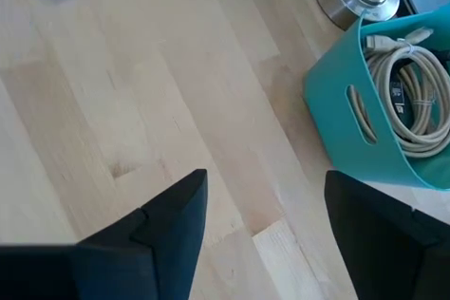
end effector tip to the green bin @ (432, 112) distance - 39.4 cm
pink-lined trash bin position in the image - no pink-lined trash bin visible
